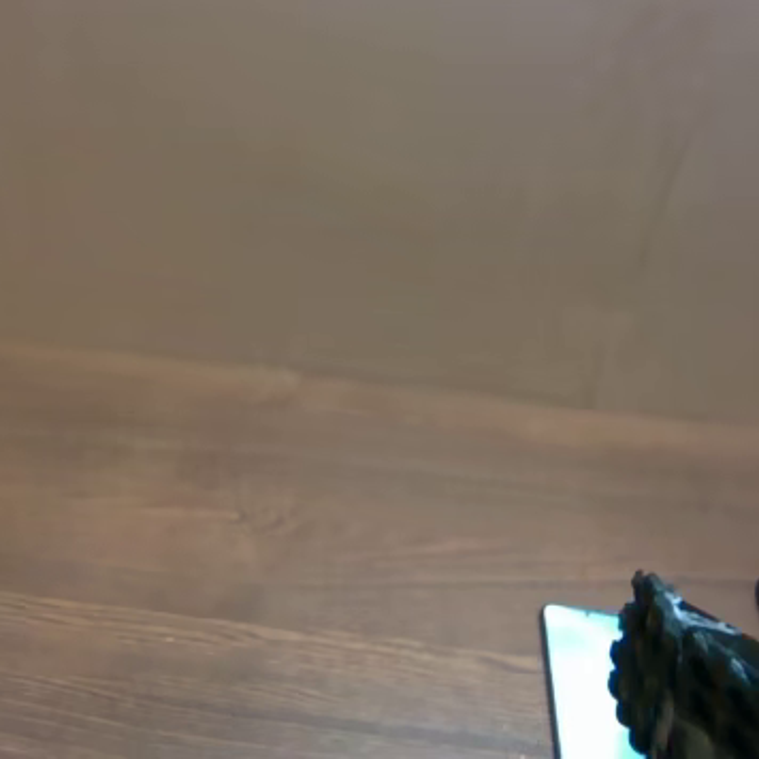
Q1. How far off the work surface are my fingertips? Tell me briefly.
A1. The tips are 407 millimeters up.

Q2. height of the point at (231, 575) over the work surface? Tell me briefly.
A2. It's 0 millimeters up.

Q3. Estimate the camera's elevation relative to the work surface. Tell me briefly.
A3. The camera is at 488 millimeters.

